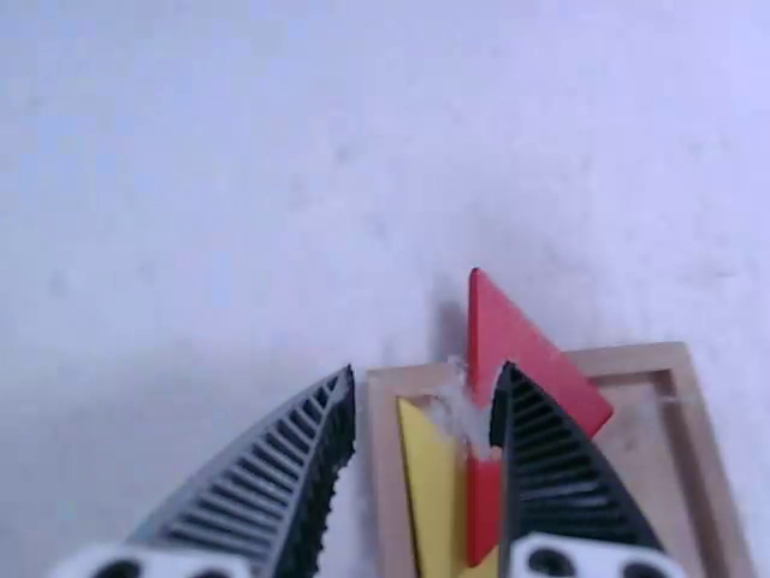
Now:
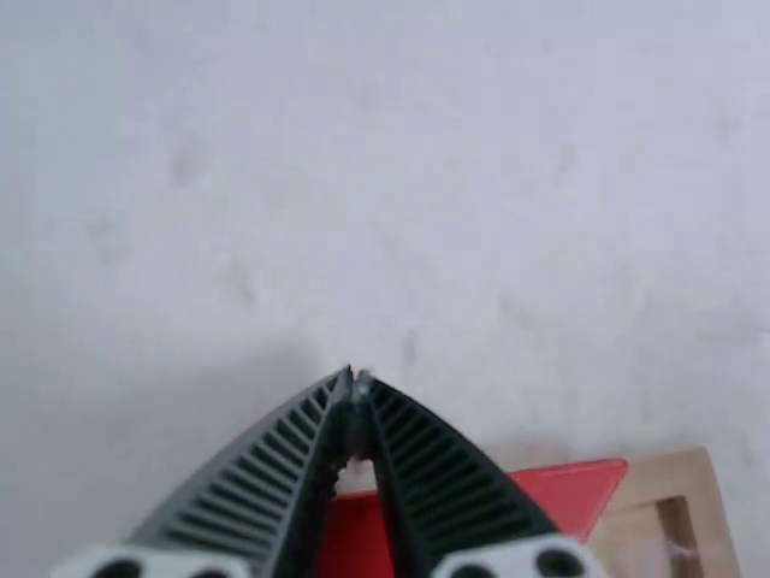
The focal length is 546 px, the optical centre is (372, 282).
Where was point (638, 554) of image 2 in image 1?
[642, 403]
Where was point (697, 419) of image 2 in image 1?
[676, 325]
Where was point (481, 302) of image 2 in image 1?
[531, 242]
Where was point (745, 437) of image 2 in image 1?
[710, 340]
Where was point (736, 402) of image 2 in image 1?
[702, 317]
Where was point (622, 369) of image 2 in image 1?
[624, 289]
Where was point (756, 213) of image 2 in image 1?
[705, 203]
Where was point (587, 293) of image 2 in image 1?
[598, 242]
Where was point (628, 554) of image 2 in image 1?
[635, 402]
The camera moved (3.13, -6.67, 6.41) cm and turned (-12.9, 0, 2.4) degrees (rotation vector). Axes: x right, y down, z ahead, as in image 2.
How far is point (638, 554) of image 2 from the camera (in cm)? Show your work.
In image 1: (642, 403)
Lens distortion: small
Corrected for the turn = (642, 403) rotated by (12.9, 0, -2.4) degrees = (638, 267)
Shift in y = 267 - 554 = -287 px
Pixels from centre = 267 - 282 = -15 px
Depth = (focal length * move down - pixels from centre * move ahead) / shift = (546 * (-6.67) - (-15) * 6.41) / (-287) = (-3641.82 - (-96.15)) / (-287) = -3545.67 / (-287) = 12.4 cm
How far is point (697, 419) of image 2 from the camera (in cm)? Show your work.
In image 1: (676, 325)
Lens distortion: small
Corrected for the turn = (676, 325) rotated by (12.9, 0, -2.4) degrees = (678, 188)
Shift in y = 188 - 419 = -231 px
Pixels from centre = 188 - 282 = -94 px
Depth = (focal length * move down - pixels from centre * move ahead) / shift = (546 * (-6.67) - (-94) * 6.41) / (-231) = (-3641.82 - (-602.54)) / (-231) = -3039.28 / (-231) = 13.2 cm
